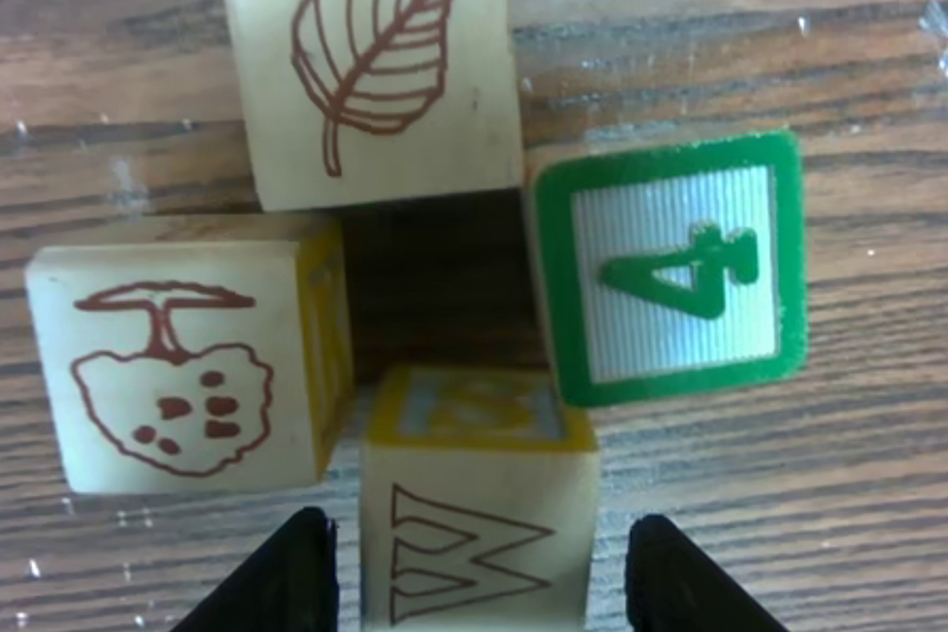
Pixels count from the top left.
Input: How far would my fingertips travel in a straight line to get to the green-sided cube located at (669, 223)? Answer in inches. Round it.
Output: Around 2in to the green-sided cube located at (669, 223).
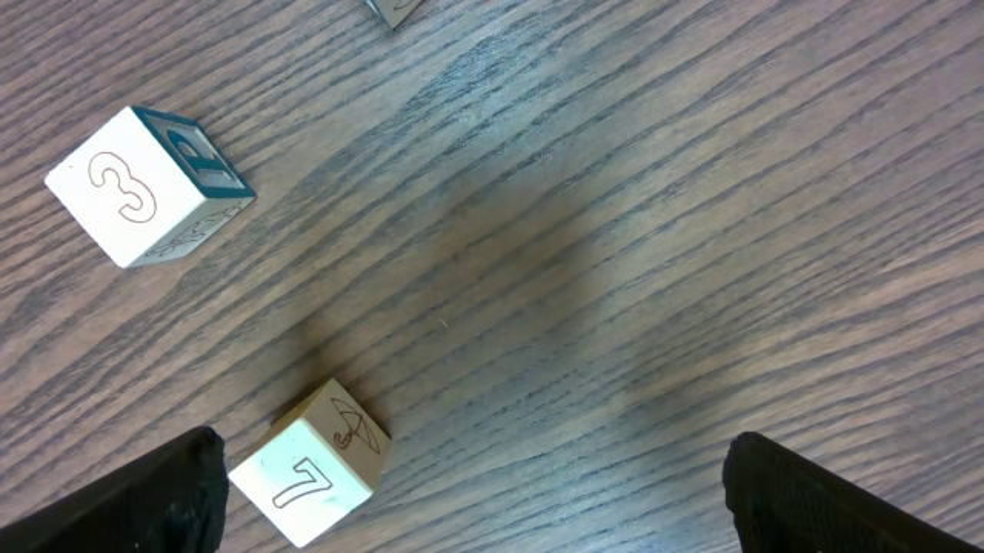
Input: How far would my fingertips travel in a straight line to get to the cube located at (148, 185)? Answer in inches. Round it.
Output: Around 4in to the cube located at (148, 185).
